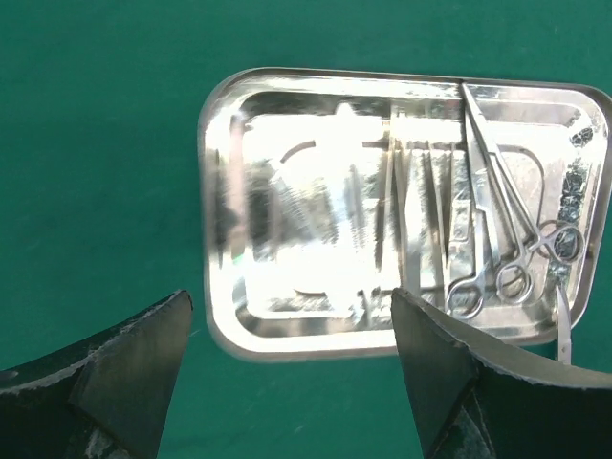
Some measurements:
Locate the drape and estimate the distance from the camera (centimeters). <96, 143>, 19.6 centimetres
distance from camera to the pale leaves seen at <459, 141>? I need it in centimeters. Not in the image
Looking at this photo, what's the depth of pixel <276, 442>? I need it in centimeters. 24.9
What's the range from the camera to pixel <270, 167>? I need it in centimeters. 21.0
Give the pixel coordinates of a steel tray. <220, 191>
